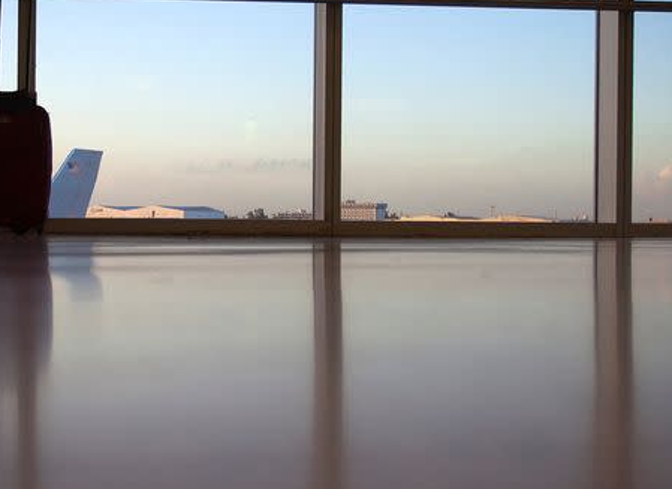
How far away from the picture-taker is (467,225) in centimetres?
519

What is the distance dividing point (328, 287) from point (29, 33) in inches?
154

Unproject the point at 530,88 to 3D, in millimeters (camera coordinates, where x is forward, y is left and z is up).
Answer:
(5207, -960, 770)

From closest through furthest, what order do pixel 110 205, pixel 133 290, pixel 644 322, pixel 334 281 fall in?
pixel 644 322, pixel 133 290, pixel 334 281, pixel 110 205

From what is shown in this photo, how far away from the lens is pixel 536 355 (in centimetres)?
59

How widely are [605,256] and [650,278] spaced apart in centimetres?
92

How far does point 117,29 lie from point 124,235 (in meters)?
0.99

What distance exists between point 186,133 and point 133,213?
48 centimetres

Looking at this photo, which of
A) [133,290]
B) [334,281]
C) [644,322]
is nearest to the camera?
[644,322]

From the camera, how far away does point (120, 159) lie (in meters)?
5.03

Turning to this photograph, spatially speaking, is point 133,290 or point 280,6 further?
point 280,6

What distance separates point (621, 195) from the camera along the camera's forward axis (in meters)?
5.17

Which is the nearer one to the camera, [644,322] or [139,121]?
[644,322]

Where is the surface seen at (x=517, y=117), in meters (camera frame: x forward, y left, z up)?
(5.26, -0.90, 0.64)

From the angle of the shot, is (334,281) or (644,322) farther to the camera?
(334,281)

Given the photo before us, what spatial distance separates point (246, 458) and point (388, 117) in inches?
190

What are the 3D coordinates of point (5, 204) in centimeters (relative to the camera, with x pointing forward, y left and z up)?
(389, 124, 15)

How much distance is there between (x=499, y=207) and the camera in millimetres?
5203

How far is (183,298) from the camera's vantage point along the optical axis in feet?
3.34

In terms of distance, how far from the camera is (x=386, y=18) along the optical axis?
197 inches

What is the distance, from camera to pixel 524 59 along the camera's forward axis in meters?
5.18

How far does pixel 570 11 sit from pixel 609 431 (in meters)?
5.04

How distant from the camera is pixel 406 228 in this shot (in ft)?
16.6
